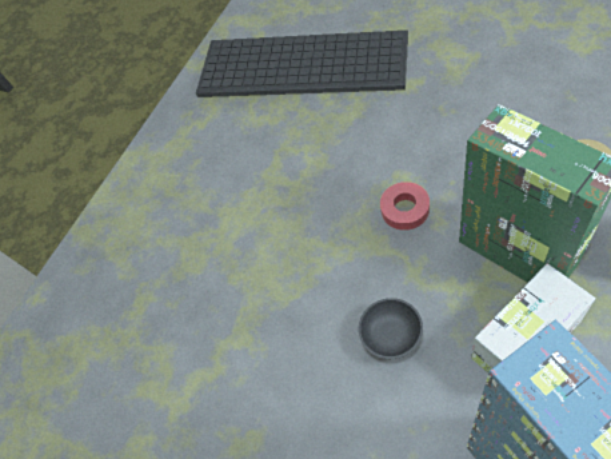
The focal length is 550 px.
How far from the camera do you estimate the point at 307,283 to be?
2.442 feet

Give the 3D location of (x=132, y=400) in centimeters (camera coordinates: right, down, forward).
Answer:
(-21.9, 22.0, 70.8)

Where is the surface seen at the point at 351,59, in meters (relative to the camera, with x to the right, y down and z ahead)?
(0.080, -0.285, 0.931)

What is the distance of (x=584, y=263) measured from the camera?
67.5 centimetres

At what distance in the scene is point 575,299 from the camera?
1.905ft

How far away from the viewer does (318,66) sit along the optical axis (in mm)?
939

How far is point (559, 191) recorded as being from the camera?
510 mm

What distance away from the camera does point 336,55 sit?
0.943m

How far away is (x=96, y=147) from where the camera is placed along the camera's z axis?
7.279ft

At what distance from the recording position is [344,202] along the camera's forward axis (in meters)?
0.803

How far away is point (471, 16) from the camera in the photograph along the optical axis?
3.129 ft
